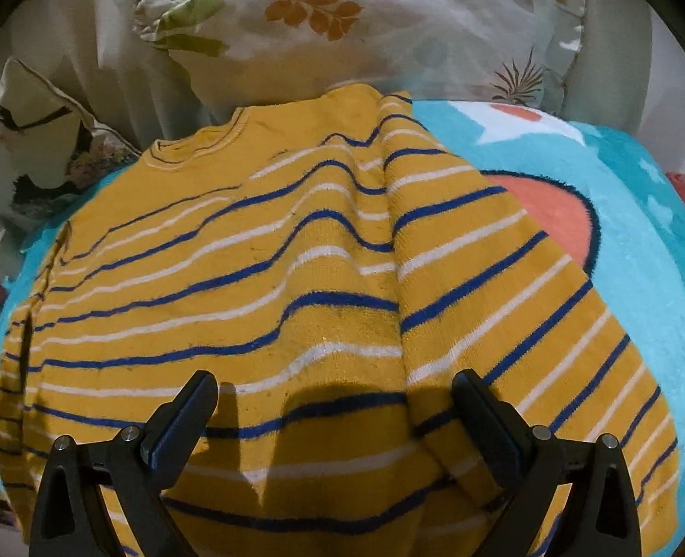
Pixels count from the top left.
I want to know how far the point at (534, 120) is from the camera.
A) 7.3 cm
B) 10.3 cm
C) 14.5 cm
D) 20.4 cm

D

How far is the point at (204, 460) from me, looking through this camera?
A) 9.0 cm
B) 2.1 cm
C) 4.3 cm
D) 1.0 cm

A

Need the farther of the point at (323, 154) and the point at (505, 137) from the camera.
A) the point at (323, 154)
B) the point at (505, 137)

B

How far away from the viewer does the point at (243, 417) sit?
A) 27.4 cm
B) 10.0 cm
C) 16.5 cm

B

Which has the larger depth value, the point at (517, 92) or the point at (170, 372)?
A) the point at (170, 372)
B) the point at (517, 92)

B

